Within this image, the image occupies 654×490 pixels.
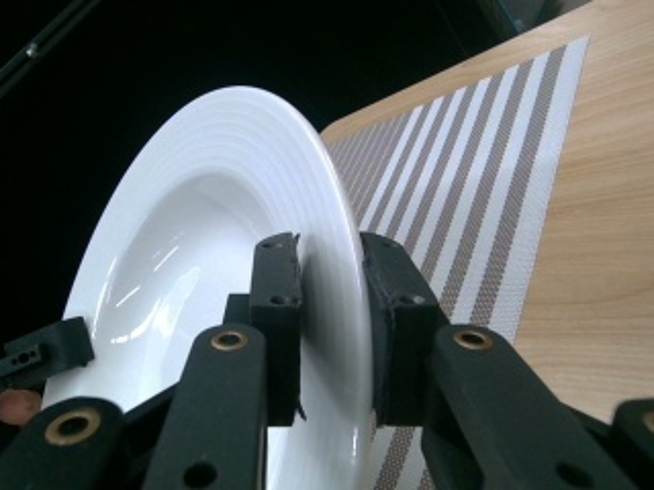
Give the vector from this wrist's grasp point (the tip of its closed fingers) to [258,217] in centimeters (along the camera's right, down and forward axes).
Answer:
(-2.2, -1.6, 3.5)

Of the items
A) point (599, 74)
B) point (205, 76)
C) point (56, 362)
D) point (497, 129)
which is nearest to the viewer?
point (56, 362)

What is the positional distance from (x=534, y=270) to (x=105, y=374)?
0.218 m

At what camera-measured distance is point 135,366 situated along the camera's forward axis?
0.661 feet

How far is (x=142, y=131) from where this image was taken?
3.174 feet

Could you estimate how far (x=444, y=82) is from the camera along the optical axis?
1.388 feet

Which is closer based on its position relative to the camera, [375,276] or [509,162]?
[375,276]

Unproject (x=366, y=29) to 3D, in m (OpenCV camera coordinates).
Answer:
(0.111, -0.619, 1.284)

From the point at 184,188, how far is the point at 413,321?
0.142 m

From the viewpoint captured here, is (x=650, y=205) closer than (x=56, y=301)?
Yes

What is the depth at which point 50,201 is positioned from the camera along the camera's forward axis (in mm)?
880

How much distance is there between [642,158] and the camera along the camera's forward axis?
231 mm

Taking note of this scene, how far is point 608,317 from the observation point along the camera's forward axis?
19.4 centimetres

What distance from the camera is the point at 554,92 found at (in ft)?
1.008

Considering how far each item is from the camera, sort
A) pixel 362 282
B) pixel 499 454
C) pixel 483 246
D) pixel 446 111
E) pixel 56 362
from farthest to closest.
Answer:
pixel 446 111 > pixel 483 246 > pixel 56 362 > pixel 362 282 > pixel 499 454

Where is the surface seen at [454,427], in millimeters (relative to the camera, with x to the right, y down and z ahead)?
(19, 27, 68)

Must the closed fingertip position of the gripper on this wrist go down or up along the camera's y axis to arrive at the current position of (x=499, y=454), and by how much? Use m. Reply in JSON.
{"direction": "down", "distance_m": 0.016}

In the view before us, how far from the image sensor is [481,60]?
15.83 inches

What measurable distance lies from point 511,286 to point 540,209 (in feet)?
0.165

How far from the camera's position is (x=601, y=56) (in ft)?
0.978

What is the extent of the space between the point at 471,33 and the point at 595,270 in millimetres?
1306

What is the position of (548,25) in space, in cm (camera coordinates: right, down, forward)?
(17.3, -17.3, 36.3)

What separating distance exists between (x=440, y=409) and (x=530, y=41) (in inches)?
14.86

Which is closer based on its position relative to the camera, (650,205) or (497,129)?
(650,205)

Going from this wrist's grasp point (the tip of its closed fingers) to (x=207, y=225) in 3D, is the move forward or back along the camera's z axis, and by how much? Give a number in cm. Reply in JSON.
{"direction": "forward", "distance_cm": 7.3}

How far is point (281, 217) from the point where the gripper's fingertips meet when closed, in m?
0.019

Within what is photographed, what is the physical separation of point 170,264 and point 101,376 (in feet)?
0.215
